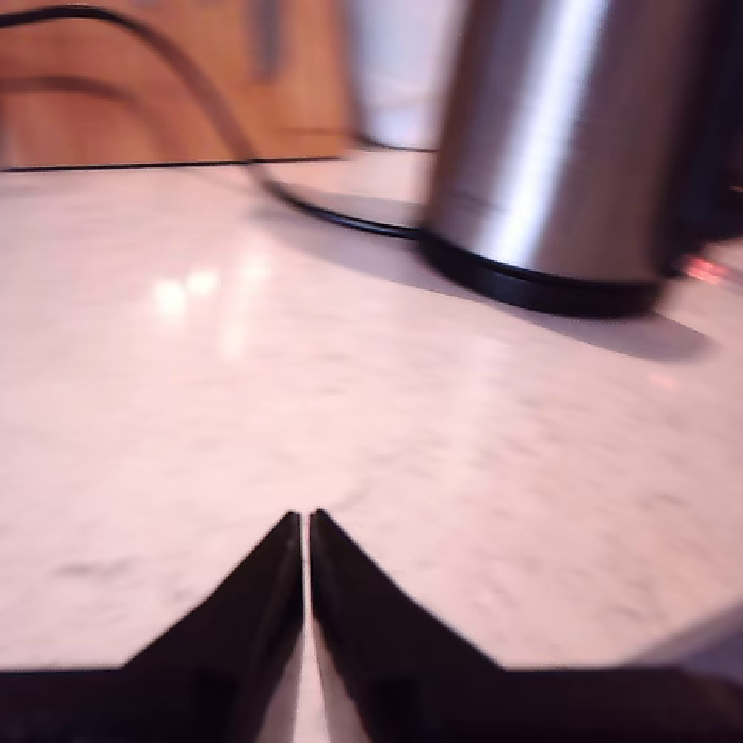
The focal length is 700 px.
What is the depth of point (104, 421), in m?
0.239
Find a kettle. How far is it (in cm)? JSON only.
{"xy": [565, 140], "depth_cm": 32.4}
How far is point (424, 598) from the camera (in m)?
0.189
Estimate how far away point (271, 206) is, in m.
0.462
